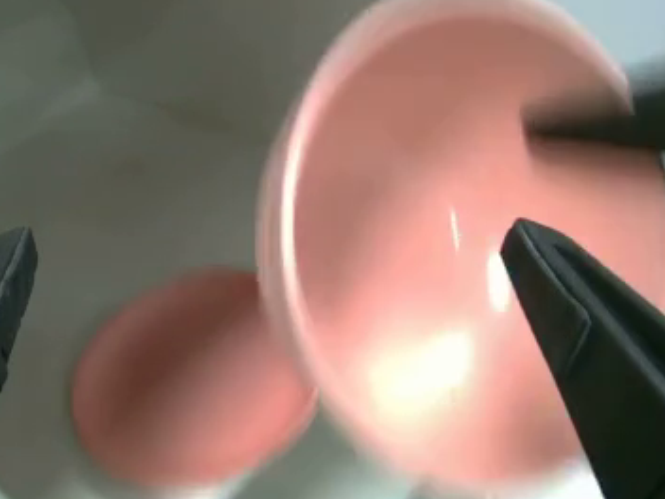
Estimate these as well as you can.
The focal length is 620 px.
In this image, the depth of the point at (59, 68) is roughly 693 mm.
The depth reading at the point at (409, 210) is 259 mm.
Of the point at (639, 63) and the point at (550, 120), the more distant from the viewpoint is the point at (639, 63).
